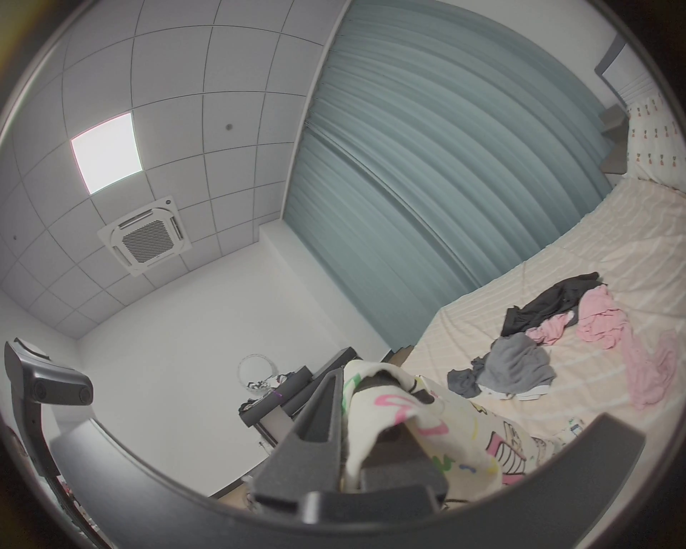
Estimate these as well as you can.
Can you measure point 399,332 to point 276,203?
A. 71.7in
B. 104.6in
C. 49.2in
B
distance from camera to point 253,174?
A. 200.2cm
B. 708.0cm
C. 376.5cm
A
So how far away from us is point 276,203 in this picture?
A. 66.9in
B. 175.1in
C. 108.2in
C
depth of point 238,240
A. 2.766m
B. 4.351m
A
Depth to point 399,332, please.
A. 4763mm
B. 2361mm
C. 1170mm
B
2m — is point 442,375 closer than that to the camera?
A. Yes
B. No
A
